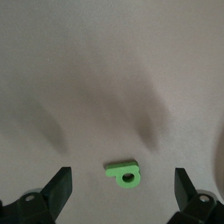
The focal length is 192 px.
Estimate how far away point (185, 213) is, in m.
0.09
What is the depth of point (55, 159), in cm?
17.6
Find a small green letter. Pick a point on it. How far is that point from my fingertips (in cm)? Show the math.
Where the fingertips would meet: at (123, 179), depth ≈ 16.4 cm
Small green letter: at (123, 173), depth ≈ 17.8 cm
Forward = object depth - fingertip depth = 17.8 - 16.4 = 1.4 cm
Right of the fingertips ≈ 0.0 cm
Down from the fingertips ≈ -0.1 cm
Straight-line distance = √(forward² + right² + down²) = √(1.4² + 0.0² + (-0.1)²) = 1.4 cm
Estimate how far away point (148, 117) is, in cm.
17.3
